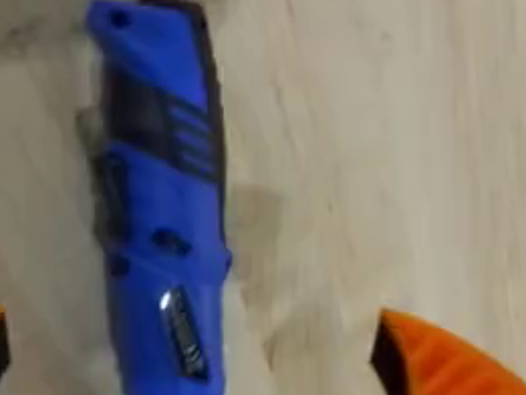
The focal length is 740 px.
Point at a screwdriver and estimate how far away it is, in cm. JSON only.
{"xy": [166, 260], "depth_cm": 29.4}
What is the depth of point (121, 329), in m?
0.317
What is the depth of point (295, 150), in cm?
33.9
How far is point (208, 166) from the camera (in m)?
0.281
